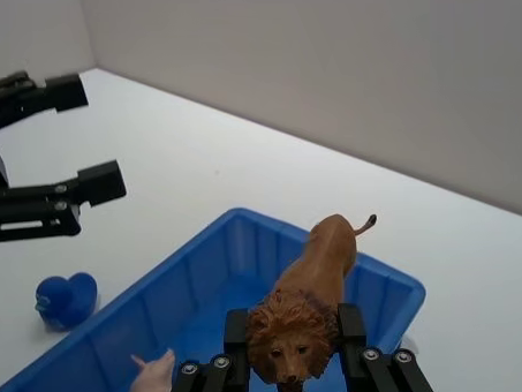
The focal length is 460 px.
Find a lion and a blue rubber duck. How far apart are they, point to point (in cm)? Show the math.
Lion: at (314, 279), depth ~ 17.7 cm
Blue rubber duck: at (67, 299), depth ~ 36.8 cm
Offset across the image ~ 19.2 cm
Depth offset = 36.8 - 17.7 = 19.1 cm
Straight-line distance = sqrt(offset across the image**2 + depth offset**2) = sqrt(19.2**2 + 19.1**2) = 27.1 cm
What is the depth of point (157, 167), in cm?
59.6
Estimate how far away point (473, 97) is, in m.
0.491
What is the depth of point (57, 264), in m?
0.450
